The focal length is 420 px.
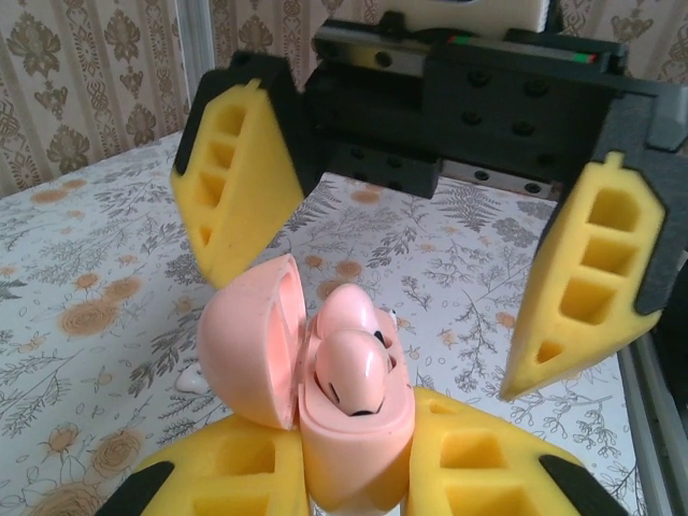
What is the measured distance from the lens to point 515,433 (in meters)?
0.068

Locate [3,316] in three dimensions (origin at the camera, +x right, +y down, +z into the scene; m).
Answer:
(-0.292, 0.049, 0.352)

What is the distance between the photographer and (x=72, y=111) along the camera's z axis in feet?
1.944

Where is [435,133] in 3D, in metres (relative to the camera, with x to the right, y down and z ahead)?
(0.031, -0.044, 0.149)

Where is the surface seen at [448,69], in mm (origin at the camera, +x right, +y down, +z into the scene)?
(30, -56, 123)

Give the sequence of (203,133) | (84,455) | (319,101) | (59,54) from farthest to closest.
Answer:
(59,54) > (84,455) > (319,101) > (203,133)

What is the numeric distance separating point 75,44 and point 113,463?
57.6 centimetres

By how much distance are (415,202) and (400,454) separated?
53.8 cm

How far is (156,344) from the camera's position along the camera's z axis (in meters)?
0.338

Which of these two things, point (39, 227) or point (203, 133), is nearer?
point (203, 133)

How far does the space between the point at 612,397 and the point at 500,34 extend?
0.307m

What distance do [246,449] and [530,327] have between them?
0.236ft

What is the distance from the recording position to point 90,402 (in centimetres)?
29.0

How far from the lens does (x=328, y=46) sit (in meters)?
0.145

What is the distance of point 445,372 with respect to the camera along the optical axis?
1.099 ft

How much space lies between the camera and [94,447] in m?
0.263

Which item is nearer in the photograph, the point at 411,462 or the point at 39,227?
the point at 411,462

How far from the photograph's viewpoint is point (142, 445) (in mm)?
266

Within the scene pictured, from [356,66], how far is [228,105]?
4.7cm

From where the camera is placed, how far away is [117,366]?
317 millimetres

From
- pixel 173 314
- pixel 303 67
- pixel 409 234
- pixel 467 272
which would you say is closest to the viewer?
pixel 173 314

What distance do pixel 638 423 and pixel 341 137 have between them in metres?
0.311

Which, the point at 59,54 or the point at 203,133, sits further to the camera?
the point at 59,54
